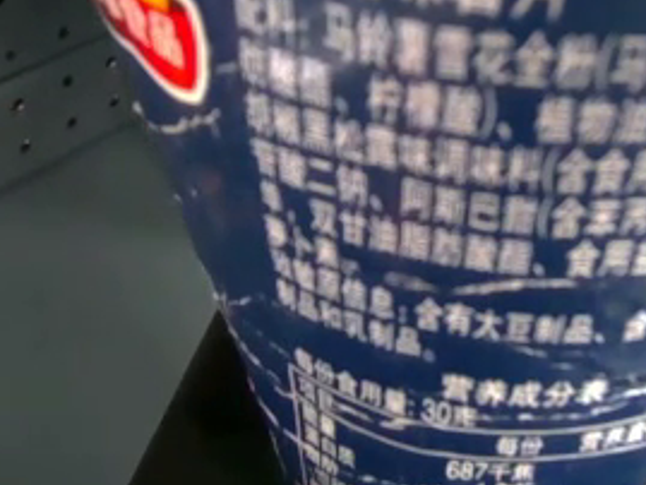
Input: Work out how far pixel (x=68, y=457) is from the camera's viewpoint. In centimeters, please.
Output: Its depth is about 27.2 centimeters.
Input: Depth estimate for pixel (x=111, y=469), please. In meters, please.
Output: Approximately 0.272 meters.
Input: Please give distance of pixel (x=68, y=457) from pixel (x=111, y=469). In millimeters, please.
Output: 15 millimeters
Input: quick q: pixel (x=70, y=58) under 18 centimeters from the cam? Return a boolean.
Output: false
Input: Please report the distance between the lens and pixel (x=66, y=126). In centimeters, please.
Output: 36.3 centimeters.
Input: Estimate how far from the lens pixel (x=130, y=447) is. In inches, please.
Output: I'd say 11.0 inches.
